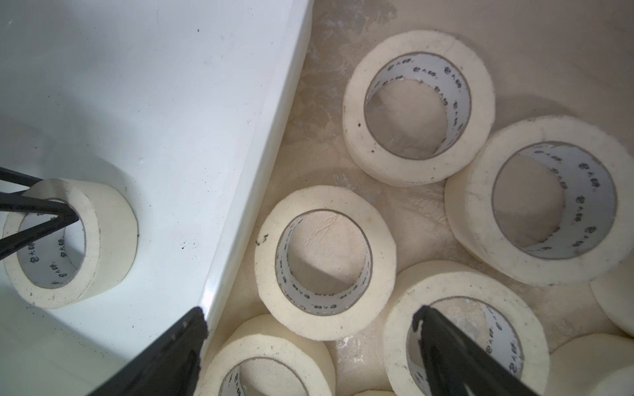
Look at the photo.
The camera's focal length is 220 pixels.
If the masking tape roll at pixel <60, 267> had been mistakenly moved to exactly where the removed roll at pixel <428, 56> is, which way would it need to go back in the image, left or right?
left

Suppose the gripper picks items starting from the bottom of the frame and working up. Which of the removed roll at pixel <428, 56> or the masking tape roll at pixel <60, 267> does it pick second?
the removed roll

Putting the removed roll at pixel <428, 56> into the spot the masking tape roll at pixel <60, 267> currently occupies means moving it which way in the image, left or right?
left

